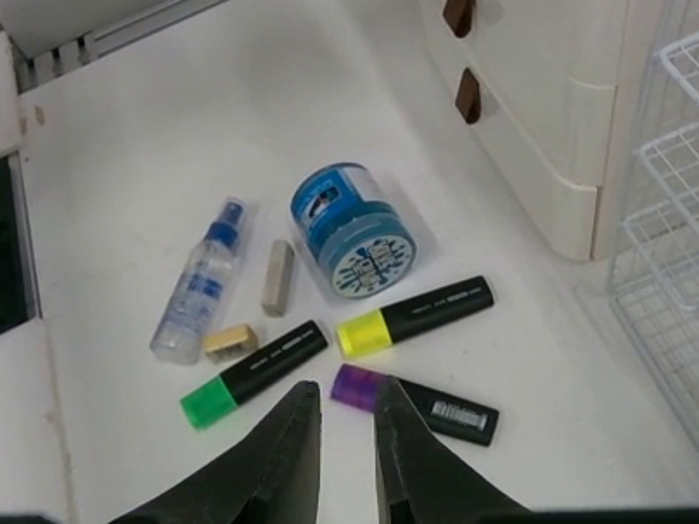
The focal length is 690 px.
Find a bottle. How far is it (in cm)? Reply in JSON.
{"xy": [201, 287], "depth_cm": 49.0}
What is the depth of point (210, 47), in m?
0.655
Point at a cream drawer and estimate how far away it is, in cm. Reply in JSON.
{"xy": [559, 206], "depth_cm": 41.9}
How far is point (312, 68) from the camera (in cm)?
60.8
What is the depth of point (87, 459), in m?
0.462
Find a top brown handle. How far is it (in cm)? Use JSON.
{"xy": [459, 11], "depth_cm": 41.7}
